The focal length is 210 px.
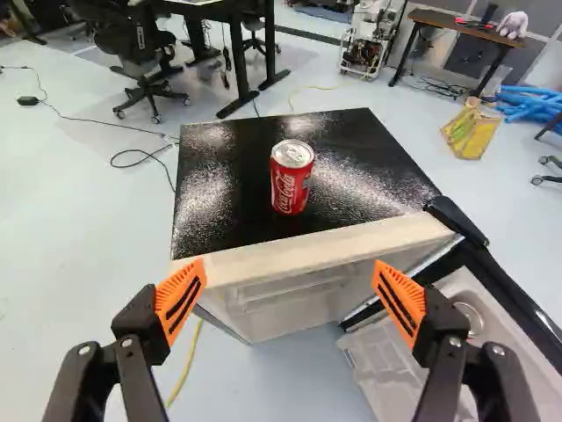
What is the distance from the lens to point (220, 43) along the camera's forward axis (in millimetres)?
3015

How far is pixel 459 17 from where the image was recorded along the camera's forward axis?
2224mm

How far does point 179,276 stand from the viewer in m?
0.149

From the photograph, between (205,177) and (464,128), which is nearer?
(205,177)

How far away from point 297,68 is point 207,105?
52.65 inches

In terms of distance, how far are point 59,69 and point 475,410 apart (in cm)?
426.4

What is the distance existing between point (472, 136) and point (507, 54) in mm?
1600

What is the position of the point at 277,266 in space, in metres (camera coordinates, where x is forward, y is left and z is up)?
(0.291, 0.017, -0.066)

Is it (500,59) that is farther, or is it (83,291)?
(500,59)

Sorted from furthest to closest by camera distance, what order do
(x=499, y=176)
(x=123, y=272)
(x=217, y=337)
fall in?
(x=499, y=176)
(x=123, y=272)
(x=217, y=337)

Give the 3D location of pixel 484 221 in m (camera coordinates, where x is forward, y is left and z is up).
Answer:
(1.412, -1.325, -0.014)

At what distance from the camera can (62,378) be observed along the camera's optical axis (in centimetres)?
8.6

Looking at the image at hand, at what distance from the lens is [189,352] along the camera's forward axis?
0.878m

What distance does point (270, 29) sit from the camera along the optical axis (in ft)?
6.557

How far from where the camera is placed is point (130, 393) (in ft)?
0.271

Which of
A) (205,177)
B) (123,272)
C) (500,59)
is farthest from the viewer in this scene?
(500,59)

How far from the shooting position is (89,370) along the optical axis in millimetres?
92

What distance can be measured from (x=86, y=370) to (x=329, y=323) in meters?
1.015

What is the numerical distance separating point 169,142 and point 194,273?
1.875 metres

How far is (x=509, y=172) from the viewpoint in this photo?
5.671 ft

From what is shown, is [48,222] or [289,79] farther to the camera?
[289,79]

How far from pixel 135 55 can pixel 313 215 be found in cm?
195.2

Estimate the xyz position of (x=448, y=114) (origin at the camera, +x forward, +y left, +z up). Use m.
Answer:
(2.239, -1.709, 1.123)
